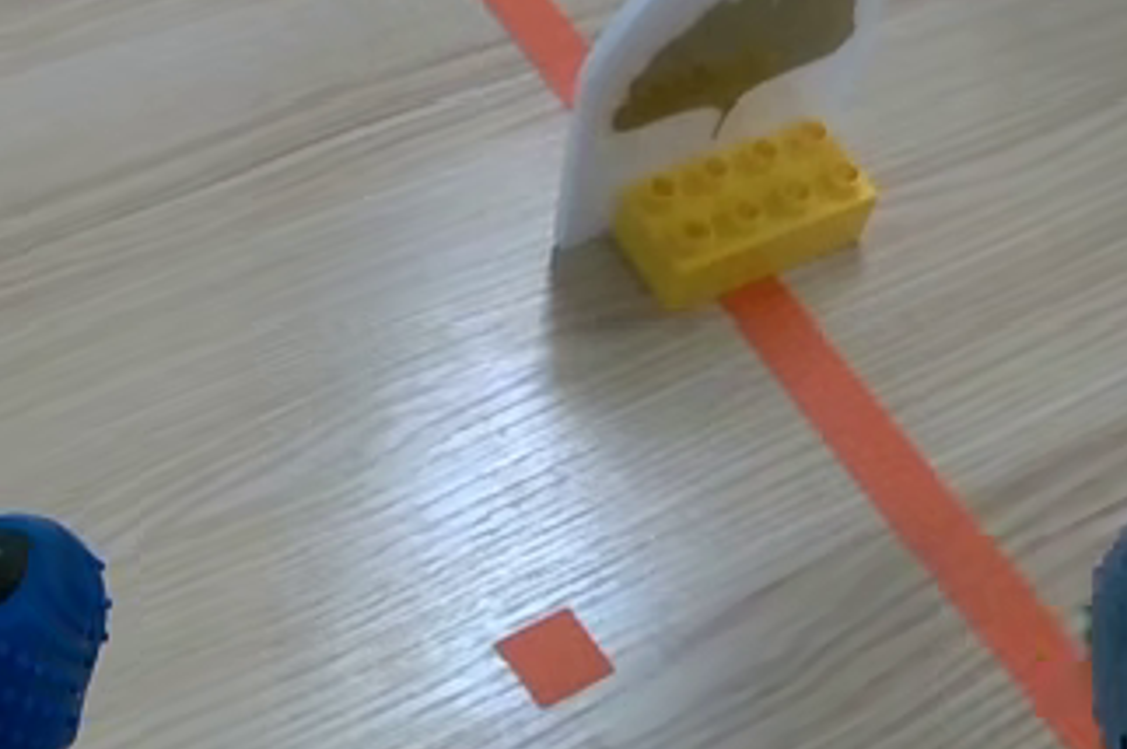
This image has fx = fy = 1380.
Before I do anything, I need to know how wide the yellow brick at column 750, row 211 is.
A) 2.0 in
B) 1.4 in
B
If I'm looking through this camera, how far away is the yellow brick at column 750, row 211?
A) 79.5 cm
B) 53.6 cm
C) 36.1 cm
C
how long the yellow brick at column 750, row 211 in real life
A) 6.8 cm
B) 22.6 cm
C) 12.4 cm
A
